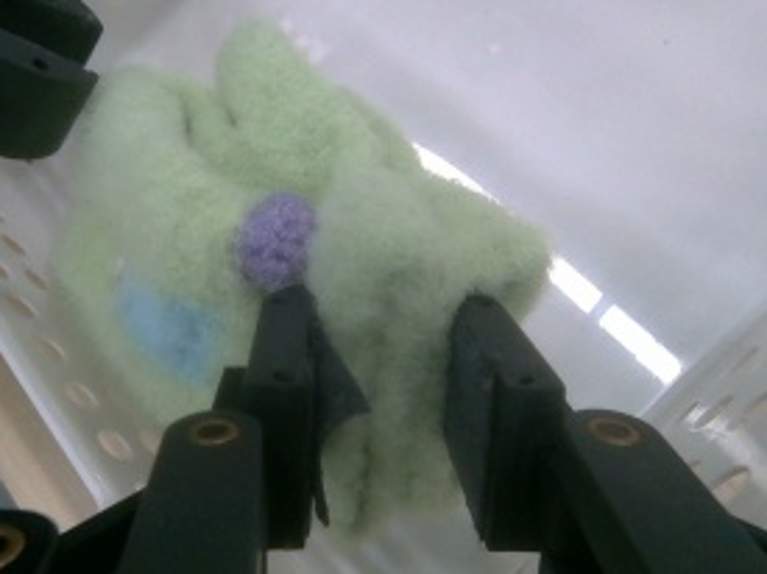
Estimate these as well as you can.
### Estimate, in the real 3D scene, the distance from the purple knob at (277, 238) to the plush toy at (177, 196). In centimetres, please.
Looks like 1.8 cm.

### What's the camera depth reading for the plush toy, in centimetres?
Looks like 9.5 cm.

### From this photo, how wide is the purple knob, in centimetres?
Close to 1.0 cm.

